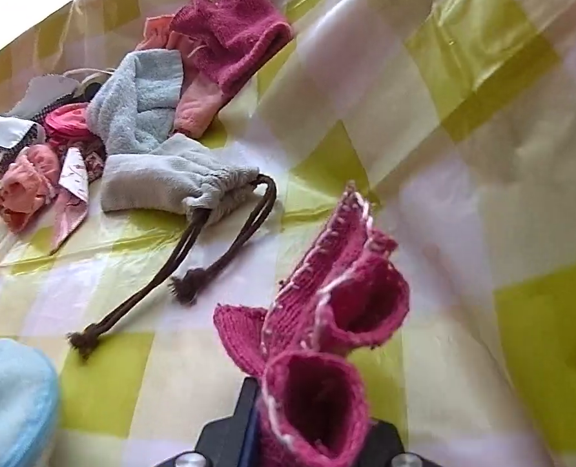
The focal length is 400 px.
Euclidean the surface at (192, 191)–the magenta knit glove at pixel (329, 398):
6 in
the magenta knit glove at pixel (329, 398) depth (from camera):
3 in
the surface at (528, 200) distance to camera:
4 in
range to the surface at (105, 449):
5 in
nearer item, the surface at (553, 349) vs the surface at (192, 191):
The surface at (553, 349)
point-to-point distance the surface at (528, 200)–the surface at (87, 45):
19 in
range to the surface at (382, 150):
7 in
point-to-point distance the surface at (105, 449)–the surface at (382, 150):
7 in
